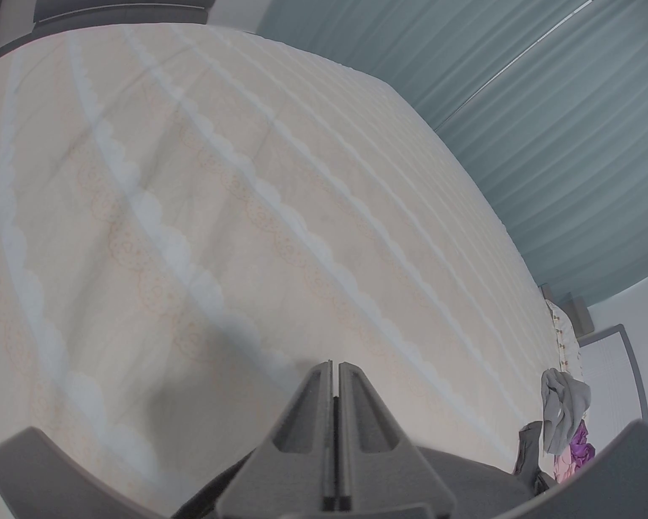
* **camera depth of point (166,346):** 8.3 centimetres
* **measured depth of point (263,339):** 10.9 centimetres
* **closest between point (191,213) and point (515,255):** Point (191,213)
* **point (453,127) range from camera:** 100.6 centimetres
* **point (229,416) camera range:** 8.4 centimetres
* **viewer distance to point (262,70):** 24.1 centimetres
